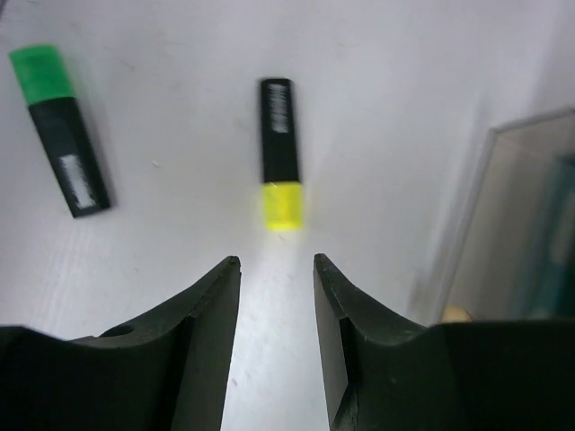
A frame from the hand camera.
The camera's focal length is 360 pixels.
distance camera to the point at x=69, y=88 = 218 millimeters
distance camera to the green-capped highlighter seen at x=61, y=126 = 212 millimeters
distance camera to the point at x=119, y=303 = 236 millimeters
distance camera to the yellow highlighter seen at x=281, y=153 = 240 millimeters
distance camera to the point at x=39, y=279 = 226 millimeters
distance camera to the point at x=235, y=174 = 248 millimeters
